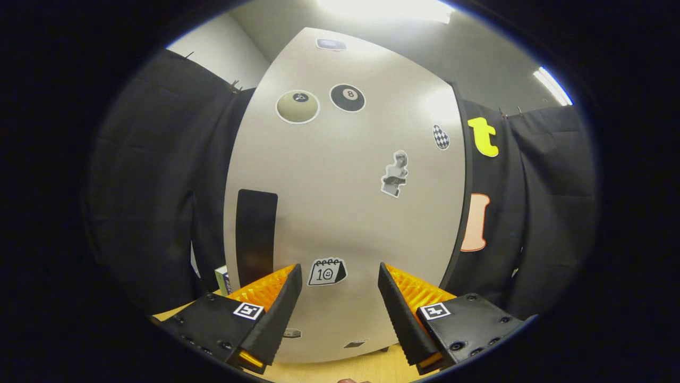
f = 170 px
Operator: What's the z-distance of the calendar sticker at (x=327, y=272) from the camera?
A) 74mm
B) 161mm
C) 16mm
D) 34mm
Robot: B
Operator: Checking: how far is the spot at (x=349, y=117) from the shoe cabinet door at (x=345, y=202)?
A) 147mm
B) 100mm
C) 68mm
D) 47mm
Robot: B
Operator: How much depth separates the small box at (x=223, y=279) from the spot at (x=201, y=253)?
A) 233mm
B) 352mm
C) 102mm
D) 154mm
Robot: A
